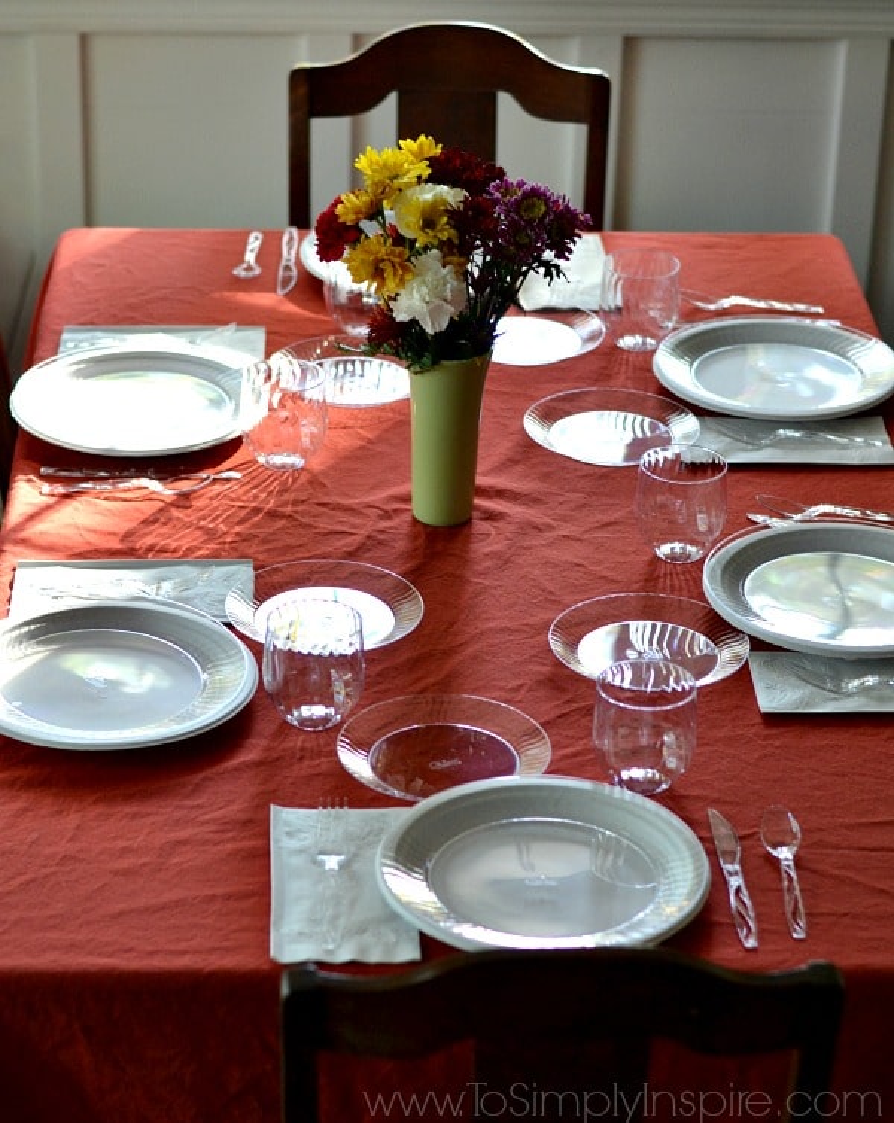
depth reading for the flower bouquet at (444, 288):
2.23 m
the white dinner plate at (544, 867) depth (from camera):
1.97 m
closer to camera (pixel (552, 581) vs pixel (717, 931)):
Pixel (717, 931)
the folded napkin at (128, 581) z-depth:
2.35 m
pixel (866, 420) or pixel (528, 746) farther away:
Pixel (866, 420)
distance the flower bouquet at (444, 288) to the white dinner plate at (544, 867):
0.56 m
